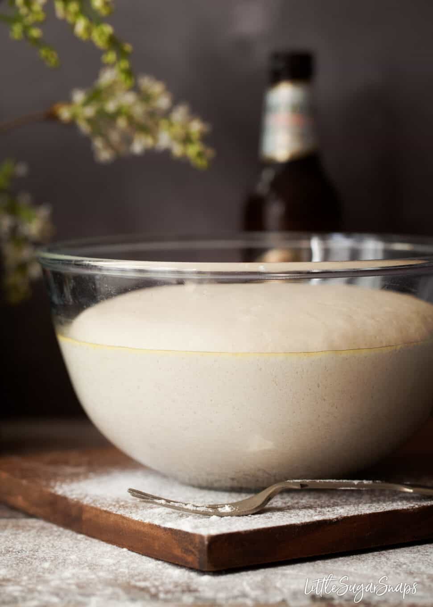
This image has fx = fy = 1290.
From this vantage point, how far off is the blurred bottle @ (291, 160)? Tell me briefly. About 88.5 cm.
